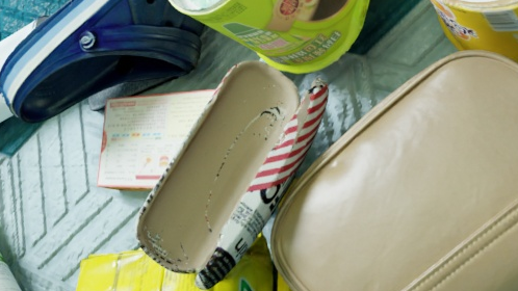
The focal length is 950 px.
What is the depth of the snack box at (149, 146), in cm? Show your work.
Opposite edges: (105, 105), (207, 105)
True size ≈ 8.1 cm
Size in the image = 207 - 105 = 102 px
Depth = focal length · true size / size in the image = 950 · 8.1 / 102 = 75.4 cm
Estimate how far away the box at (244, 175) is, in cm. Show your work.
Opposite edges: (326, 82), (197, 286)
True size ≈ 16.6 cm
Size in the image = √((326 - 197)² + (286 - 82)²) = 241 px
Depth = focal length · true size / size in the image = 950 · 16.6 / 241 = 65.4 cm
